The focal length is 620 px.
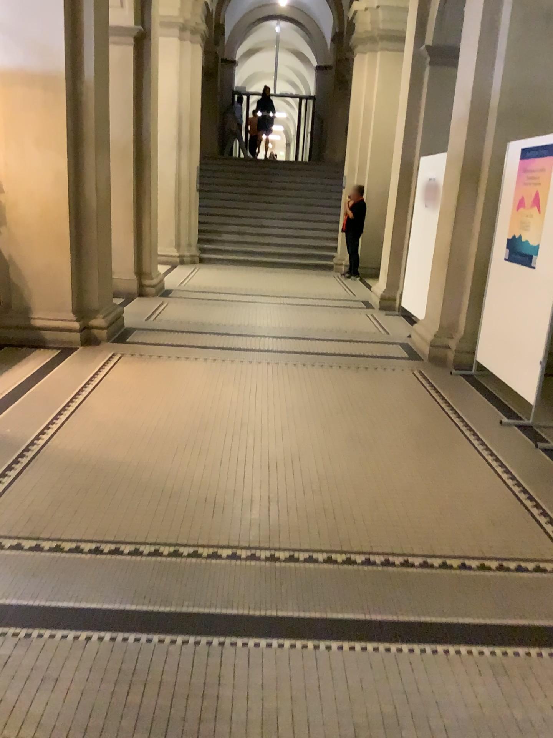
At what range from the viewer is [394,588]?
7.80 feet

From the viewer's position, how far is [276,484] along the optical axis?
3.15 meters

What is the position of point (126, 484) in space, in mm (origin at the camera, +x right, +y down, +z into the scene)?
(-734, 609, 3043)

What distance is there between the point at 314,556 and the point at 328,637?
480mm

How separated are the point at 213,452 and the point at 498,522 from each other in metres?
1.53

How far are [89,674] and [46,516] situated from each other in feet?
3.22

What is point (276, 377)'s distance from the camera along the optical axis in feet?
15.9

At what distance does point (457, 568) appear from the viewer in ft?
8.27

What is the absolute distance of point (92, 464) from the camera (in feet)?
10.6

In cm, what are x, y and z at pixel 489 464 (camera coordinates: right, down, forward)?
(123, 59, 354)

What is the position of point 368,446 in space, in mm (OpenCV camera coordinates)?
(556, 512, 3678)

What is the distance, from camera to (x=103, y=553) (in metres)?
2.47

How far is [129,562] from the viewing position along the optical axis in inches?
95.4

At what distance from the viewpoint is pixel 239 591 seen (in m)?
2.30

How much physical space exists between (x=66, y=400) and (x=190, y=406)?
2.68ft

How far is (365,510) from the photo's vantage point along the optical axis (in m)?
2.94

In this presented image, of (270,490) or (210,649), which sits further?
(270,490)

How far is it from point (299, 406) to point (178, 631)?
92.1 inches

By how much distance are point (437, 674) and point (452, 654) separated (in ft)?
0.39
